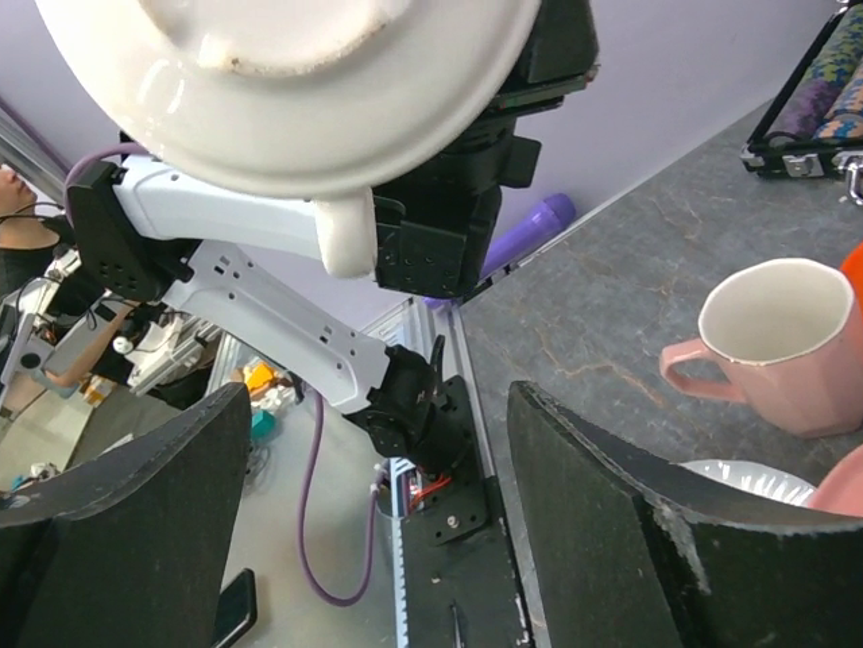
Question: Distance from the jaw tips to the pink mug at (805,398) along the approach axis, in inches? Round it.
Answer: The pink mug at (805,398) is 4in ahead.

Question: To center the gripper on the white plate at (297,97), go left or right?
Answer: Left!

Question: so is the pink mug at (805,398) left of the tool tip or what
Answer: no

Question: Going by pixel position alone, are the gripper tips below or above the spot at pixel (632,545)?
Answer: The gripper tips appear above the spot at pixel (632,545) in the image.

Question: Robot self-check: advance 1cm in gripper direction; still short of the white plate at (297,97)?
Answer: yes

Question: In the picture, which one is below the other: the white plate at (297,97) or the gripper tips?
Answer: In the picture, the gripper tips are below the white plate at (297,97).

